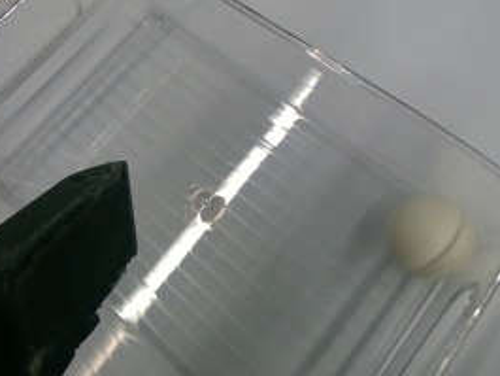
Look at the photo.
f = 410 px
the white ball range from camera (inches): 7
